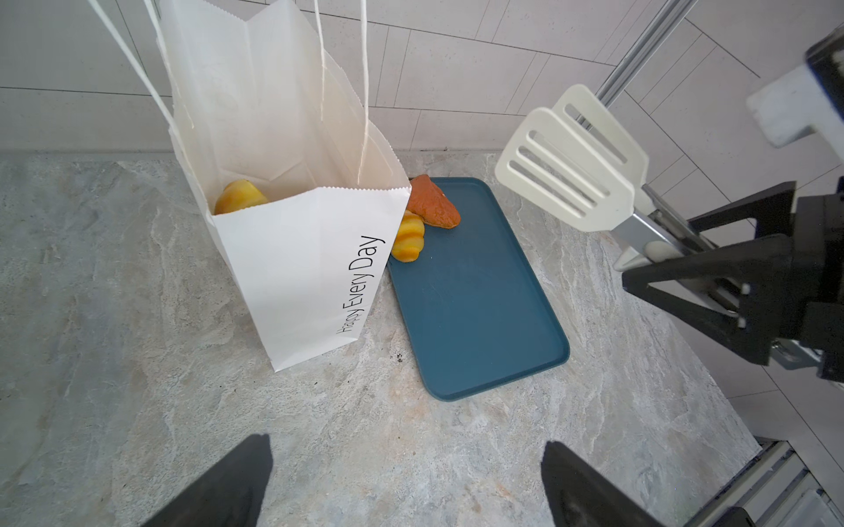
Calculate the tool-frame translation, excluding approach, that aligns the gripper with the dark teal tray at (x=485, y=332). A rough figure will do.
right by 13 centimeters, then down by 19 centimeters
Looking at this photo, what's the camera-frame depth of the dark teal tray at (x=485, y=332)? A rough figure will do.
approx. 47 centimeters
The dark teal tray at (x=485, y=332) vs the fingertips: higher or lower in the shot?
higher
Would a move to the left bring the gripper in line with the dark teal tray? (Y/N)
N
